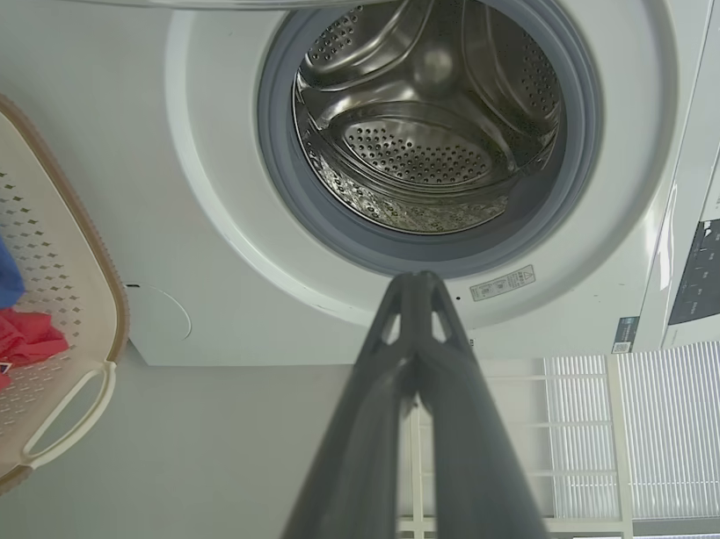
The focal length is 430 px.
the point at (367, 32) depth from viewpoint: 720 mm
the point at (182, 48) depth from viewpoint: 415 mm
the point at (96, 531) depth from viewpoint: 650 mm
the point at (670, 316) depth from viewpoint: 491 mm
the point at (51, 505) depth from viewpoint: 588 mm
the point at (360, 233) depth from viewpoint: 542 mm
